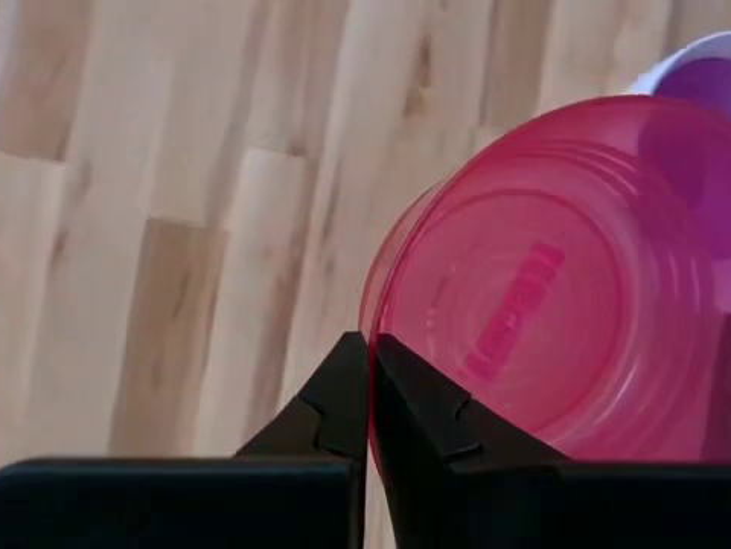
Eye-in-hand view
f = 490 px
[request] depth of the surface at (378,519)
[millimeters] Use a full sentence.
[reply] Relative to the camera, the surface at (378,519) sits at a depth of 302 millimeters.
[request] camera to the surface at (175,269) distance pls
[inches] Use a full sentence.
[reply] From where the picture was taken, the surface at (175,269) is about 10.3 inches away.
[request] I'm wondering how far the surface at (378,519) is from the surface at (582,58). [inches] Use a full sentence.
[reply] The 3D distance between the surface at (582,58) and the surface at (378,519) comes to 12.8 inches.
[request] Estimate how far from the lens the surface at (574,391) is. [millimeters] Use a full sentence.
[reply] The surface at (574,391) lies at roughly 150 millimeters from the camera.
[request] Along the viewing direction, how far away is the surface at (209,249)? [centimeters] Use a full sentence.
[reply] The camera sees the surface at (209,249) at a depth of 26.6 centimeters.
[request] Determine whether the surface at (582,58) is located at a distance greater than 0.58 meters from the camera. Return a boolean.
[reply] false
